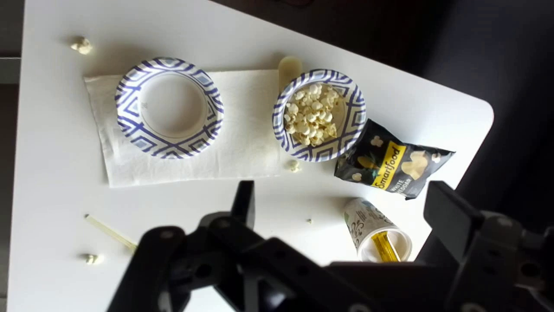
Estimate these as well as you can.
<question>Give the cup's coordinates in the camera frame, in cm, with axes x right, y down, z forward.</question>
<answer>(14.6, 10.5, 53.1)</answer>
